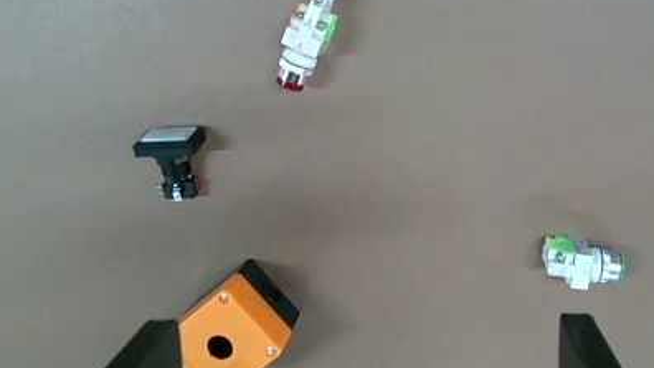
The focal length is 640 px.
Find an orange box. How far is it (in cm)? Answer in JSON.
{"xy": [235, 334], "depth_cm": 51.5}
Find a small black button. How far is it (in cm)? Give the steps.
Position in the image: (174, 155)
Endpoints: (169, 126), (169, 198)
Span in the image = 198 - 126 = 72 px
Actual span: about 6.3 cm
Depth = focal length * actual span / span in the image = 640 * 6.3 / 72 = 56.0 cm
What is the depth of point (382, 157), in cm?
54.6
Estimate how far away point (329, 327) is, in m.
0.577
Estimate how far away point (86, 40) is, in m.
0.547
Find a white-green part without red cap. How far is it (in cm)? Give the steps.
Position in the image: (583, 261)
Endpoints: (542, 252), (622, 279)
Span in the image = sqrt((622 - 542)^2 + (279 - 252)^2) = 84 px
Actual span: about 6.9 cm
Depth = focal length * actual span / span in the image = 640 * 6.9 / 84 = 52.6 cm
